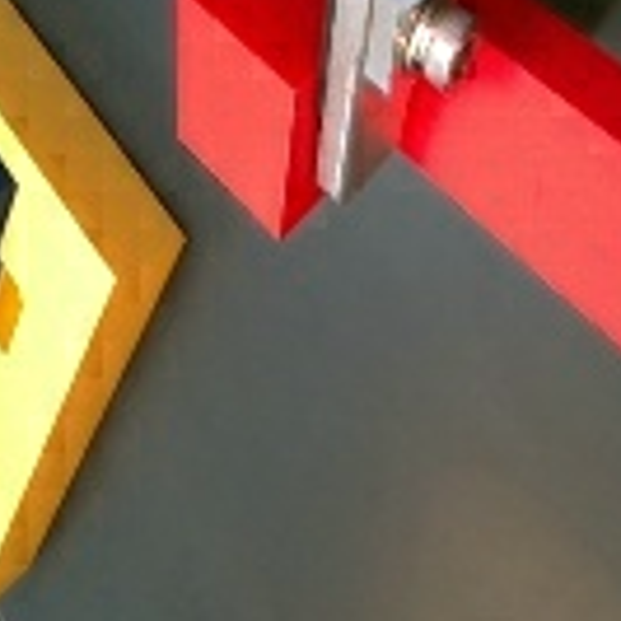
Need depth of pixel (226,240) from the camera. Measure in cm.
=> 33.4 cm from the camera.
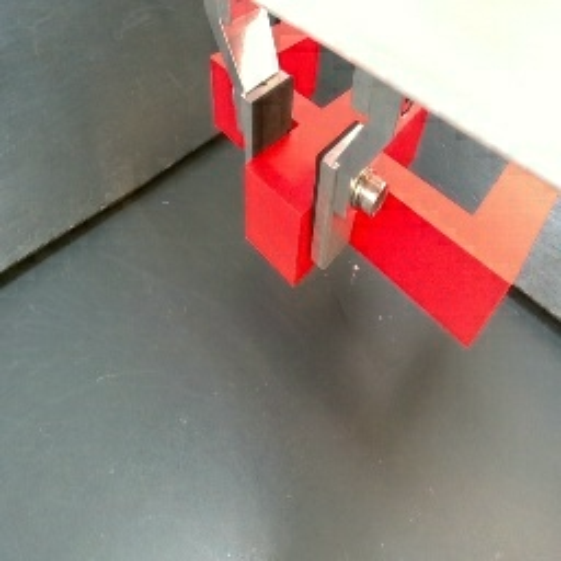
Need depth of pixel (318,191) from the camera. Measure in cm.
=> 12.4 cm from the camera.
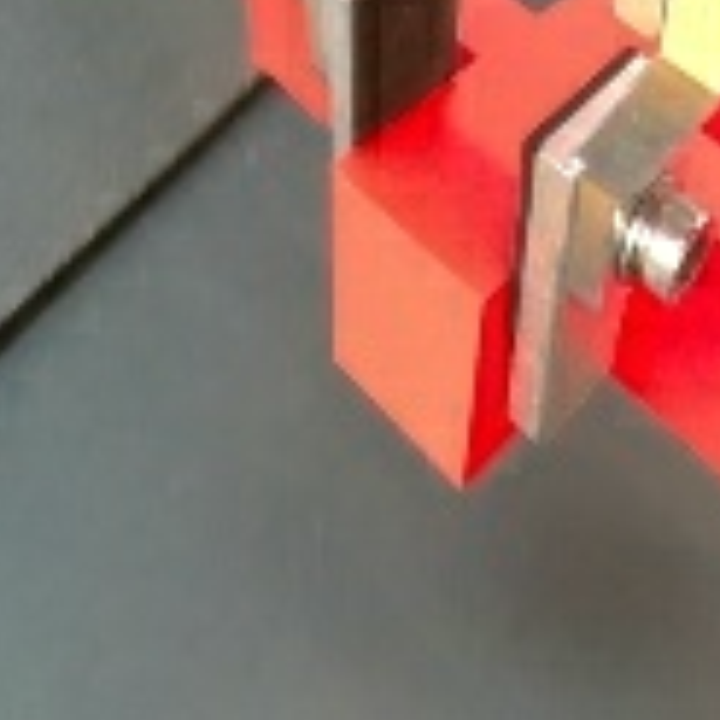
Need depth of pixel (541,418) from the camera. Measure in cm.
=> 13.7 cm from the camera.
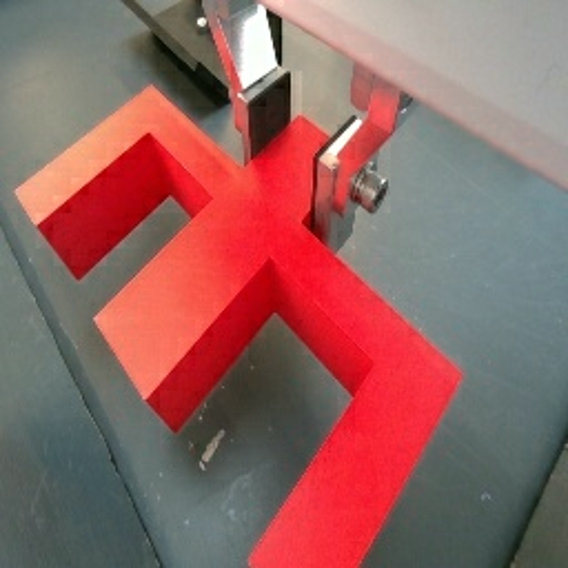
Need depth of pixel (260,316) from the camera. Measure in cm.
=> 14.1 cm from the camera.
